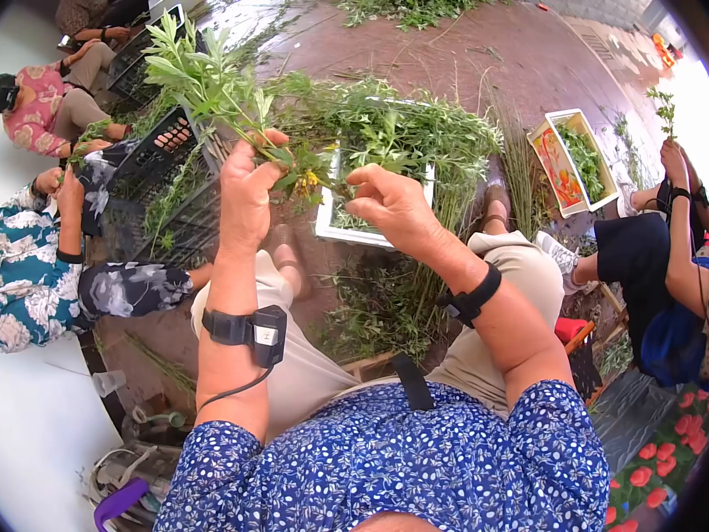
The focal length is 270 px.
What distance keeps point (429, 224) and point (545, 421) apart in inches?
9.51

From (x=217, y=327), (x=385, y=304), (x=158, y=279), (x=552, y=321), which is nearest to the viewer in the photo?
(x=217, y=327)

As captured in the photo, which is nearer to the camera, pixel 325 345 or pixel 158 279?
pixel 158 279

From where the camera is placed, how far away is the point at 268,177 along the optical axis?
24.7 cm

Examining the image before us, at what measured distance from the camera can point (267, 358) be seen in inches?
11.13

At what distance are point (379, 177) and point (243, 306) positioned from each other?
8.29 inches

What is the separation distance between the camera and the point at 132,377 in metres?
0.804

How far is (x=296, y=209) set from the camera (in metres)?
0.808

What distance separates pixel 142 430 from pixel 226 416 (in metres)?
0.970

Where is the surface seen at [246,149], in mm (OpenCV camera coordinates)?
(-109, -119, 244)

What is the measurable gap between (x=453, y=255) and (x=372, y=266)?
19.12 inches

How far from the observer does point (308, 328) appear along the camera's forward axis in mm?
798

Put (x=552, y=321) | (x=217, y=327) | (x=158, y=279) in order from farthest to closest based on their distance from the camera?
(x=158, y=279), (x=552, y=321), (x=217, y=327)

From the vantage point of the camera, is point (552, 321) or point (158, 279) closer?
point (552, 321)

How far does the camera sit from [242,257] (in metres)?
0.273

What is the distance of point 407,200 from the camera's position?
281mm

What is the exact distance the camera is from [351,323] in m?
0.759

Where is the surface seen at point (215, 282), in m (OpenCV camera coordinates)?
(-0.154, 0.019, 0.275)

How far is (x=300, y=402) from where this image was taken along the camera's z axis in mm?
355

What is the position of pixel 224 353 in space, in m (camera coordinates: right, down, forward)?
(-0.150, 0.103, 0.279)

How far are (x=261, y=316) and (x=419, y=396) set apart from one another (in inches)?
9.02

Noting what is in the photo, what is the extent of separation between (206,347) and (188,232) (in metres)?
0.568

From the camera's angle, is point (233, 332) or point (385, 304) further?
point (385, 304)
